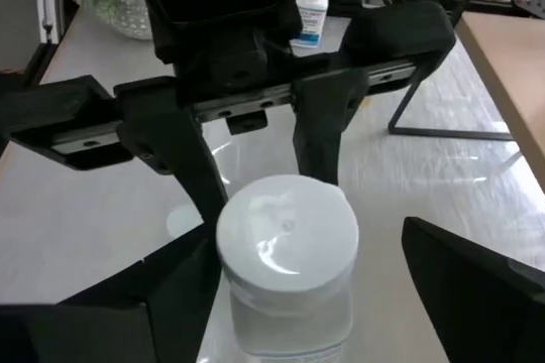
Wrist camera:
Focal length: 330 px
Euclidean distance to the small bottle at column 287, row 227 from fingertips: 2 cm.
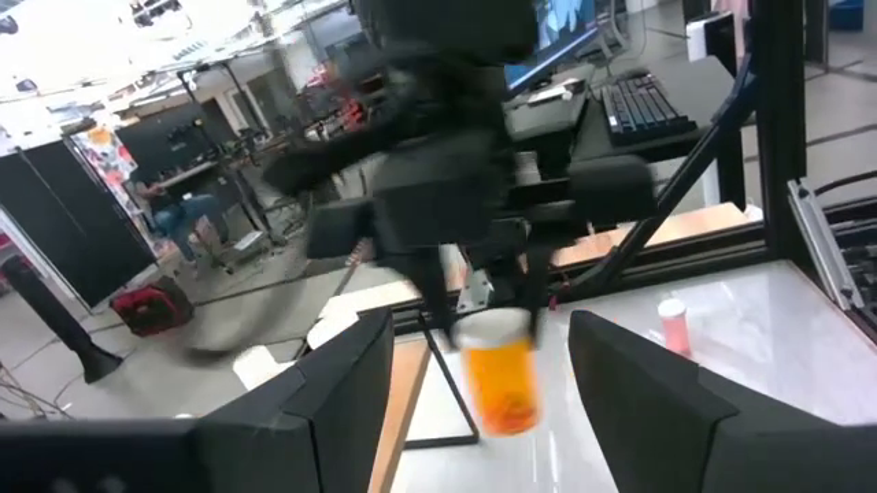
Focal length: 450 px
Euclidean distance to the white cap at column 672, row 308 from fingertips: 43 cm.
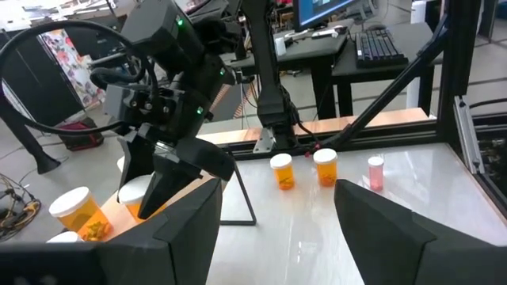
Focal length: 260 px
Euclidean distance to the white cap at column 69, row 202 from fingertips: 32 cm.
